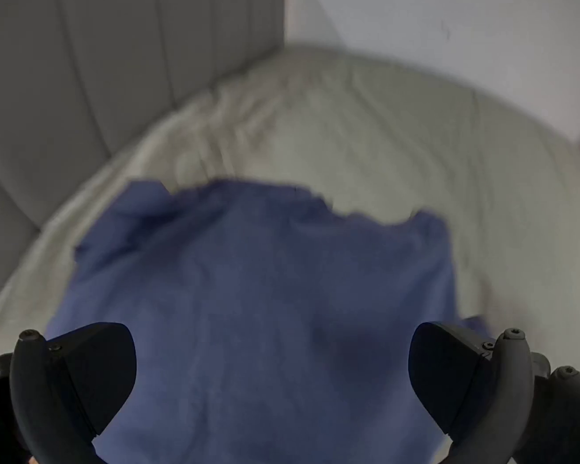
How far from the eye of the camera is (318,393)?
17.2cm

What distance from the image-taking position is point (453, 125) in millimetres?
428

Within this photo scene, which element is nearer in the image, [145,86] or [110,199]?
[110,199]

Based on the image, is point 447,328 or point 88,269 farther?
point 88,269

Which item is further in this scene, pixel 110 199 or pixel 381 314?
pixel 110 199

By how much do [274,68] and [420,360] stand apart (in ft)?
2.21

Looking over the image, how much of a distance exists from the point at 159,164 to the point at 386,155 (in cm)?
33.0

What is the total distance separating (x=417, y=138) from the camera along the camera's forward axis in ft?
1.24

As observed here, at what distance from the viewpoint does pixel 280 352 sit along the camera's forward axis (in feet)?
0.62

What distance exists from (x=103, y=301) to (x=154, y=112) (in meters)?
0.33

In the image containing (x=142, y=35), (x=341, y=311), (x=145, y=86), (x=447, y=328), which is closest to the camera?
(x=447, y=328)

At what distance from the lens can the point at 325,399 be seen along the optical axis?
0.17 metres

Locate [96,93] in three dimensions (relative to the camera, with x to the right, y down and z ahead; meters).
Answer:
(-0.264, -0.182, 0.236)

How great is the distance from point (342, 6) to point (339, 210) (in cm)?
85.8

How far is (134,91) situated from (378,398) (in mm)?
487

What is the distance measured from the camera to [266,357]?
18.7 centimetres

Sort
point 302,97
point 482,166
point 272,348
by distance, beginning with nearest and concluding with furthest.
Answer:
point 272,348 < point 482,166 < point 302,97

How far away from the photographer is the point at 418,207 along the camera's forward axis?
0.29 m

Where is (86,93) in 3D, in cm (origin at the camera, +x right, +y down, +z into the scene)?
(-26.9, -17.6, 22.1)

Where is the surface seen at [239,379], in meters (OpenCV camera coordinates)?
(-0.037, 0.117, 0.175)

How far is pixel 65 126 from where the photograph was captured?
21.3cm

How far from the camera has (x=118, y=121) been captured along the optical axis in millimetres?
295

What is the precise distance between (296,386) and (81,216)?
313 mm
